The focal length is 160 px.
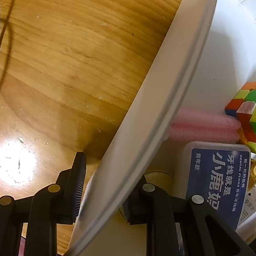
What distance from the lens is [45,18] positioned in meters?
0.302

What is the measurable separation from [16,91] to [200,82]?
0.488 meters

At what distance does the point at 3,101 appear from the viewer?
0.315 m

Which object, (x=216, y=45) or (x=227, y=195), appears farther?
(x=216, y=45)

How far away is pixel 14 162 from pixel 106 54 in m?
0.370

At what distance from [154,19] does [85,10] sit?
7.36 inches

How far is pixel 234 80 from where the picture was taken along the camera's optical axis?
17.02 inches

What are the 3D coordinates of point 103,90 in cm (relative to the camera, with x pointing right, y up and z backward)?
(-5.5, 8.7, -36.2)

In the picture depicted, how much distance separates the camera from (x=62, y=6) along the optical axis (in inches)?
12.01

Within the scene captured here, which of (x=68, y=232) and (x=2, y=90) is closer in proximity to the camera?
(x=2, y=90)

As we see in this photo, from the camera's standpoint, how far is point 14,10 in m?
0.274

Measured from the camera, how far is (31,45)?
0.308 m

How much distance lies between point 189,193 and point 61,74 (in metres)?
0.380

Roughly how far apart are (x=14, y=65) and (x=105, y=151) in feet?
1.052

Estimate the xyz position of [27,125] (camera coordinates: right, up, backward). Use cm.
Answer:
(-24.3, 0.4, -33.8)

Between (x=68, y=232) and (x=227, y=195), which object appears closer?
(x=227, y=195)

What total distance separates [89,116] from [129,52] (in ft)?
0.597

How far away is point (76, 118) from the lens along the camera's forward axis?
359mm

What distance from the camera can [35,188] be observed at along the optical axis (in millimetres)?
364

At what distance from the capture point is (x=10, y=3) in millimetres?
265

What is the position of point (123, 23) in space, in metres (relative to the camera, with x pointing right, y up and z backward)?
(0.000, 0.261, -0.345)
